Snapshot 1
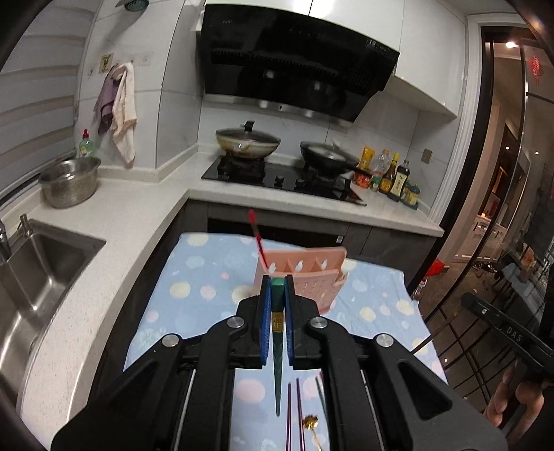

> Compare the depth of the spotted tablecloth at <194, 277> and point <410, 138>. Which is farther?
point <410, 138>
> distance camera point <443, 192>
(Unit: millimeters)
951
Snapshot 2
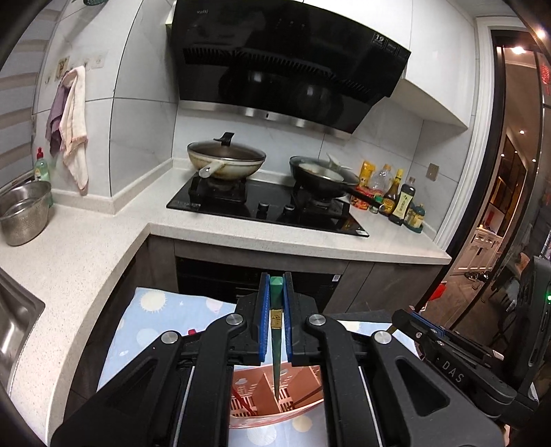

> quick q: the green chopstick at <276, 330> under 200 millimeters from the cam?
Yes.
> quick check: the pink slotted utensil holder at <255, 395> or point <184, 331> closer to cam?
pink slotted utensil holder at <255, 395>
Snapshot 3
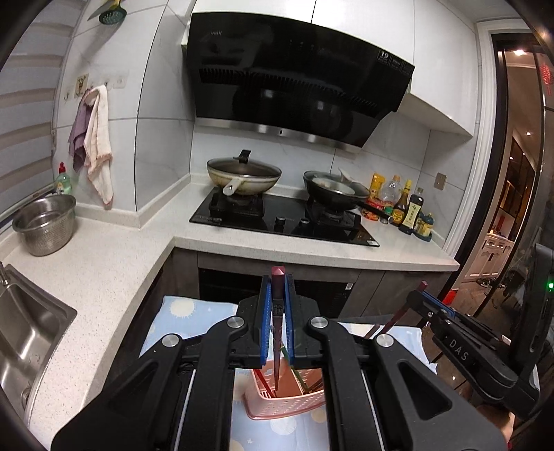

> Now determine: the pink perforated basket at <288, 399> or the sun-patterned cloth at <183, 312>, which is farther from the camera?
sun-patterned cloth
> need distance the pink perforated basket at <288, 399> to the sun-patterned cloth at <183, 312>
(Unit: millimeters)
328
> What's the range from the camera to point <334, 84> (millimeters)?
688
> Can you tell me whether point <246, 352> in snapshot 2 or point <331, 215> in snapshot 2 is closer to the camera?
point <246, 352> in snapshot 2
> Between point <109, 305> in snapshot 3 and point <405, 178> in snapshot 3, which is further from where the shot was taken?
point <405, 178> in snapshot 3
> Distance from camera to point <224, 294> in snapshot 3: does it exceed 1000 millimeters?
No.
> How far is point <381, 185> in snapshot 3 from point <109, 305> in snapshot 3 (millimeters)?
1380
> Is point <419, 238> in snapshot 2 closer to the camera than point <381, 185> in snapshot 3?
Yes.
